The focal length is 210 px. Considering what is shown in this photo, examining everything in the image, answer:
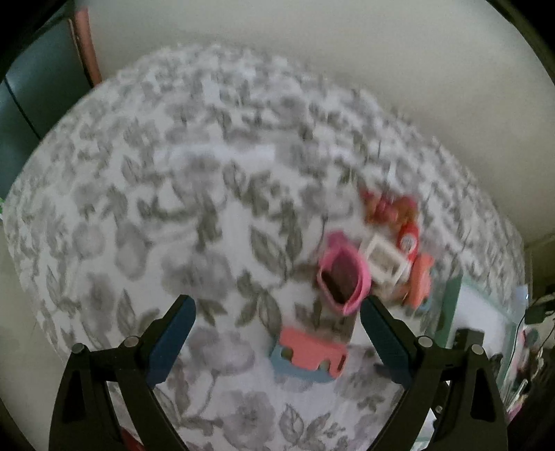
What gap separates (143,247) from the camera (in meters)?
0.195

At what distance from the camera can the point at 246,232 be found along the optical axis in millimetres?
216

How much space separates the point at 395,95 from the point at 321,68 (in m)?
0.177

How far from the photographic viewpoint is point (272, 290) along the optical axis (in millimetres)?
200

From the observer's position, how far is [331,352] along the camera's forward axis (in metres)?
0.168

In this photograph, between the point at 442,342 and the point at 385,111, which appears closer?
the point at 442,342

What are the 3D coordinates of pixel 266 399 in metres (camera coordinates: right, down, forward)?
(-0.010, 0.155, 0.163)

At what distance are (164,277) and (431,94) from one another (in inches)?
22.77

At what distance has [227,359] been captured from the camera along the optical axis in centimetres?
17.2

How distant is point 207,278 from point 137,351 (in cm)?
13.5

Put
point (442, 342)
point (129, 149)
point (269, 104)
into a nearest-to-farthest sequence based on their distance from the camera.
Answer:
1. point (442, 342)
2. point (129, 149)
3. point (269, 104)

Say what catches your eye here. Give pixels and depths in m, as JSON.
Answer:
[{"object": "pink open box", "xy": [342, 278], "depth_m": 0.197}]

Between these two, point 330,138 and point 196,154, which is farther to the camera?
point 330,138

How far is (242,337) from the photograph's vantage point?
7.15 inches

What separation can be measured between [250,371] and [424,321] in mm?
215

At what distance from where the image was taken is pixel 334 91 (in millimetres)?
331

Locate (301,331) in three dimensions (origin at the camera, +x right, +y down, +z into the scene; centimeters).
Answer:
(2.4, 9.0, 19.1)

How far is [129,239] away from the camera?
195mm
